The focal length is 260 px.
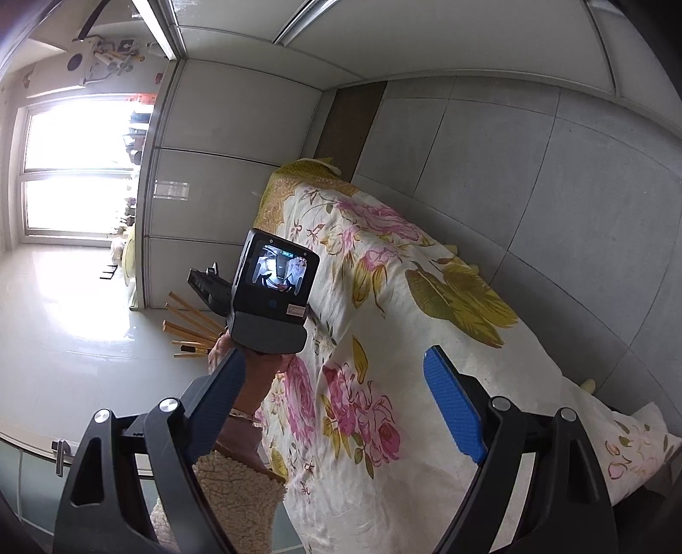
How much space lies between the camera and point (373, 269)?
10.24 inches

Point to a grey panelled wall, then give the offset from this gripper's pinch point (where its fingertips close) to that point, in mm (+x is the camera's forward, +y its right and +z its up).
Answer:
(512, 141), offset (256, 352, 320)

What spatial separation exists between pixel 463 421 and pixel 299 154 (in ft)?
3.99

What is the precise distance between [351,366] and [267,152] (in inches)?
40.96

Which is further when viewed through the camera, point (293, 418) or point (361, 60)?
point (361, 60)

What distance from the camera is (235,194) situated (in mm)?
1062

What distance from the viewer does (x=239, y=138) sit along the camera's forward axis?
0.93 metres

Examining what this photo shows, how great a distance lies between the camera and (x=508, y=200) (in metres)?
0.41

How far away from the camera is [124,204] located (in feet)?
4.17

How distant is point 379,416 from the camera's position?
236 mm

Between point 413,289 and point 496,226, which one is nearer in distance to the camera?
point 413,289

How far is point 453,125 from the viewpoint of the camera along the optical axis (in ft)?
1.67

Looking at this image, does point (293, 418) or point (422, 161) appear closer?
point (293, 418)

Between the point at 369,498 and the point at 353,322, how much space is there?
21.7cm

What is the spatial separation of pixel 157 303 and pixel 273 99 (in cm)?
113.9

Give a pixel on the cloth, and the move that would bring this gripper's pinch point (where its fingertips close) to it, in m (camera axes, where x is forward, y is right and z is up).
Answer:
(405,324), offset (0.088, 0.058, 0.000)

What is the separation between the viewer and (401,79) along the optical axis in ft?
2.16

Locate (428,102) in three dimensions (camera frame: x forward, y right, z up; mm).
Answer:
(571, 253, 497)

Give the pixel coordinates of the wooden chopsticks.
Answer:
(190, 332)

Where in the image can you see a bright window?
(81, 179)

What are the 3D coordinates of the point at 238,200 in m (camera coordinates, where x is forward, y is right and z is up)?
(1.082, -0.441, 0.365)
